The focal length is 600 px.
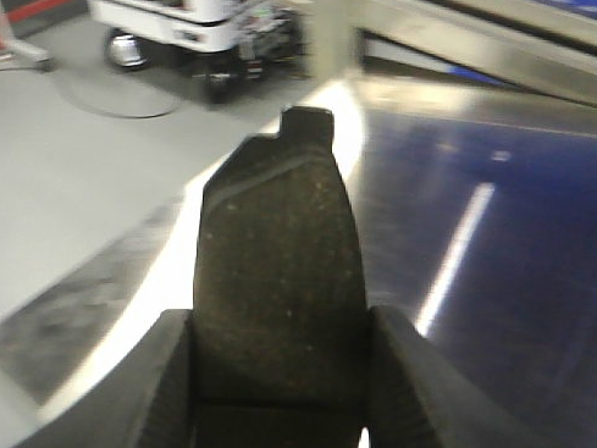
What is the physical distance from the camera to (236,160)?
11.8 cm

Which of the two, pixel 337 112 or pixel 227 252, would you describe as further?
pixel 337 112

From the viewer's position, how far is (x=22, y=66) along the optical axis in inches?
106.65

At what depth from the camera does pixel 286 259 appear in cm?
11.4

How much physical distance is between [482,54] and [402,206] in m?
0.255

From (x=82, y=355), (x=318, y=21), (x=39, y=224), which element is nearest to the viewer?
(x=82, y=355)

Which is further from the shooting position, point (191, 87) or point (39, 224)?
point (191, 87)

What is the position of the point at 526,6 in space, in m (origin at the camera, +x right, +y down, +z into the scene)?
(0.239, -0.229, 0.637)

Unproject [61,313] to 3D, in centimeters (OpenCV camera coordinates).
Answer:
(-17.1, 6.4, 43.5)

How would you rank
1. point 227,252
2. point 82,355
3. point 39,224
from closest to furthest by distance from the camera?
1. point 227,252
2. point 82,355
3. point 39,224

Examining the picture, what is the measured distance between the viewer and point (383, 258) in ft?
1.512

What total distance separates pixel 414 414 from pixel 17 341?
1.311 feet

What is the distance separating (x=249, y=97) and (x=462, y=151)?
73.33 inches

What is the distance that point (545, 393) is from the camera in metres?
0.368

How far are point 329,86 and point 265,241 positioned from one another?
595 millimetres

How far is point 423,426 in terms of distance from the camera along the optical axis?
0.081 meters

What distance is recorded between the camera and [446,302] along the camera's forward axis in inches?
16.78

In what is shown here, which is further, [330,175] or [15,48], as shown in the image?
[15,48]

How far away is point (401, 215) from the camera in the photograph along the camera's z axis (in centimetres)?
49.8

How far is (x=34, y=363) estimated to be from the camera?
0.404m

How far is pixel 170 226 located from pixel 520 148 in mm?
327

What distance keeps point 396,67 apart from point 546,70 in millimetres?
162

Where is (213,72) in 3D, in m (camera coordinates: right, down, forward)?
(-0.324, -0.576, 2.265)
